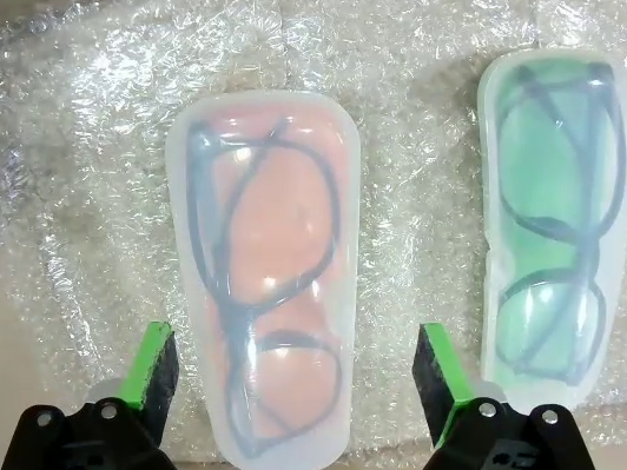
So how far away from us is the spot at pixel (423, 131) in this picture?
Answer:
~15.3 centimetres
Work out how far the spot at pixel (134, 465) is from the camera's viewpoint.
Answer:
~7.4 centimetres
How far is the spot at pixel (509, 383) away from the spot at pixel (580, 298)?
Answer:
~5.4 centimetres
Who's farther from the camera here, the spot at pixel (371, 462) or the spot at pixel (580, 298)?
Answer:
The spot at pixel (371, 462)
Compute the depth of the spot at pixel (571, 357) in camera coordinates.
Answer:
~16.3 centimetres
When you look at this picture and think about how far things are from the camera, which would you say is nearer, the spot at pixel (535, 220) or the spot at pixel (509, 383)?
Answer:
The spot at pixel (535, 220)
